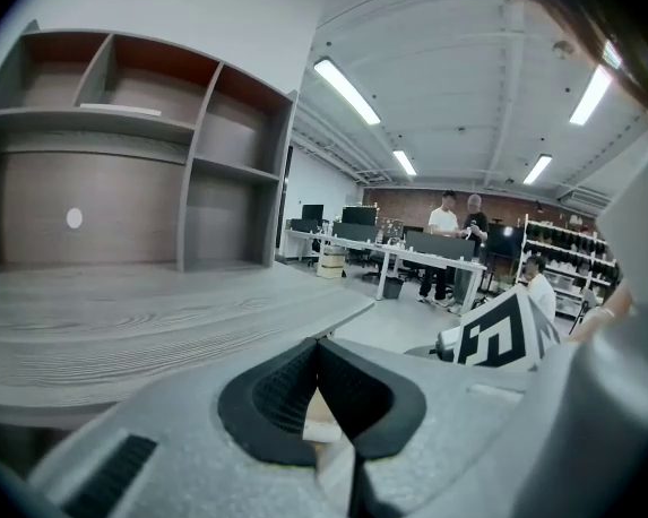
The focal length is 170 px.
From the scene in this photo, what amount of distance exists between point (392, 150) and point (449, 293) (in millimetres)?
2939

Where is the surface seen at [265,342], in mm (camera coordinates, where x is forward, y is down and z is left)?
(183, 99, 69)

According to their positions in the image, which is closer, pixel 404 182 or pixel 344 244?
pixel 344 244

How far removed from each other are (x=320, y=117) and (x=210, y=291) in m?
3.175

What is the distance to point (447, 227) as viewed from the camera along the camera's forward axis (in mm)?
2074

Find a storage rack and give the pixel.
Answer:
(571, 253)

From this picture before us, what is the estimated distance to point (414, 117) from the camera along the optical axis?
2087 mm

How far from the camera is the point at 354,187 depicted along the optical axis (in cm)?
526.8

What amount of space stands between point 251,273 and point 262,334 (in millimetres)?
269

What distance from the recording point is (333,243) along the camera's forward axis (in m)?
3.134

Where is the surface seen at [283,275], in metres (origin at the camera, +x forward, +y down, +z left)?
(0.458, 0.045, 0.112)

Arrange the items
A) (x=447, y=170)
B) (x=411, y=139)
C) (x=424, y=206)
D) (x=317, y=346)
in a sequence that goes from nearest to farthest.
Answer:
1. (x=317, y=346)
2. (x=411, y=139)
3. (x=447, y=170)
4. (x=424, y=206)

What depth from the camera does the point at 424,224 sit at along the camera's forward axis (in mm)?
4413

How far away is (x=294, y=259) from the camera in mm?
4308

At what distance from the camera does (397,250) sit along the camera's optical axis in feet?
7.093

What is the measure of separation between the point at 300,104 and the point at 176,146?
2597mm

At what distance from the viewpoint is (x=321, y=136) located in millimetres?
3217

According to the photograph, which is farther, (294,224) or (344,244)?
(294,224)
